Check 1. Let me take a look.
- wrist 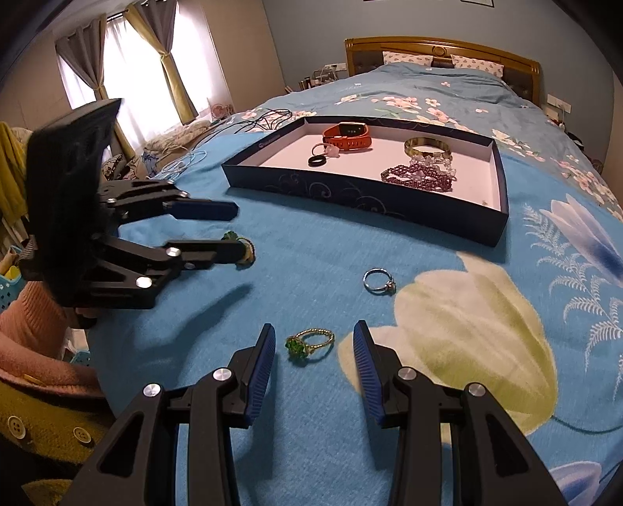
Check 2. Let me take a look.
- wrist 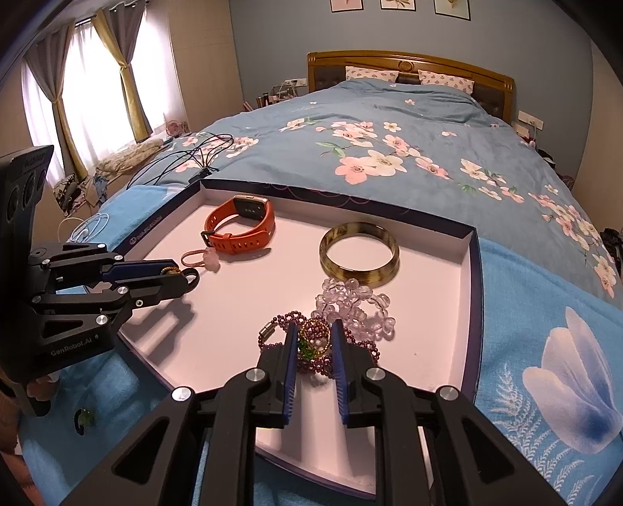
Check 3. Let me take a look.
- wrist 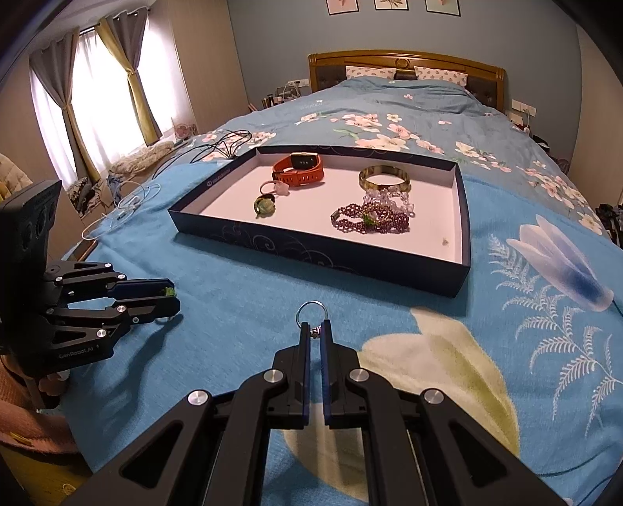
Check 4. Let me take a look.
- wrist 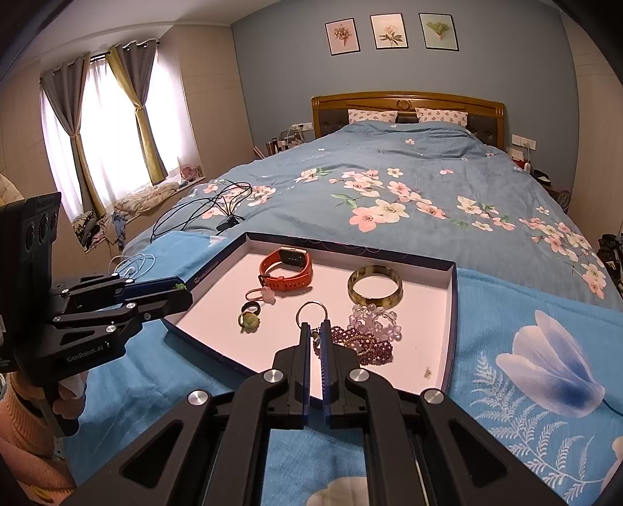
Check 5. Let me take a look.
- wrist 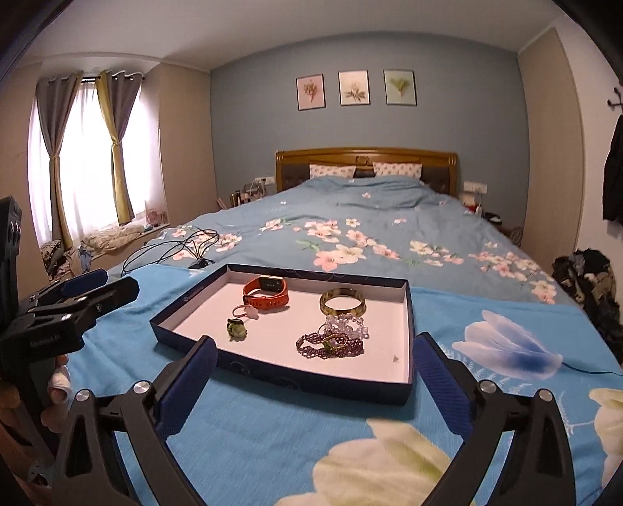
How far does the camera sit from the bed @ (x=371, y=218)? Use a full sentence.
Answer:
The camera is separated from the bed @ (x=371, y=218) by 1.066 m.
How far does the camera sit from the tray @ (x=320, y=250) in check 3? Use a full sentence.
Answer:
The range from the camera to the tray @ (x=320, y=250) in check 3 is 0.174 m.
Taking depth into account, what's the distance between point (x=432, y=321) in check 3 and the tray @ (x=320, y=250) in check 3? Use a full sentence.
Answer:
The distance from point (x=432, y=321) in check 3 to the tray @ (x=320, y=250) in check 3 is 0.092 m.
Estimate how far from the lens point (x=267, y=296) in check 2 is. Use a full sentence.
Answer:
The estimated depth of point (x=267, y=296) in check 2 from the camera is 0.165 m.
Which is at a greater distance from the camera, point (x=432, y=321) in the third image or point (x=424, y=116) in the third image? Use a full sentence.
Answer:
Of the pair point (x=432, y=321) in the third image and point (x=424, y=116) in the third image, the one farther out is point (x=424, y=116) in the third image.
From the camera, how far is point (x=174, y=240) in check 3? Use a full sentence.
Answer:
The camera depth at point (x=174, y=240) in check 3 is 0.249 m.
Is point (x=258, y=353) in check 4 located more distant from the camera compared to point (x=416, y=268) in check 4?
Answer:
no
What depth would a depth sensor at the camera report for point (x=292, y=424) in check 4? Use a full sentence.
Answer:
Looking through the camera, point (x=292, y=424) in check 4 is about 0.060 m away.
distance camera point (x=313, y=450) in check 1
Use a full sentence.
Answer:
Relative to the camera, point (x=313, y=450) in check 1 sits at a depth of 0.084 m.
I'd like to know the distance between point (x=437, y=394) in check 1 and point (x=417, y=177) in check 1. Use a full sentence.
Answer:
A string stretched from point (x=437, y=394) in check 1 to point (x=417, y=177) in check 1 would measure 0.206 m.
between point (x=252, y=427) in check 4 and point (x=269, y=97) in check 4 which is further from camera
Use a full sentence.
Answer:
Comparing point (x=269, y=97) in check 4 and point (x=252, y=427) in check 4, the more distant object is point (x=269, y=97) in check 4.
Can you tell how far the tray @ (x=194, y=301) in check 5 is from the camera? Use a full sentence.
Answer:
Seen from the camera, the tray @ (x=194, y=301) in check 5 lies at a depth of 0.322 m.
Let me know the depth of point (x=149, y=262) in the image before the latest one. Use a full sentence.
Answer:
The distance from the camera to point (x=149, y=262) in the image before the latest one is 0.402 m.
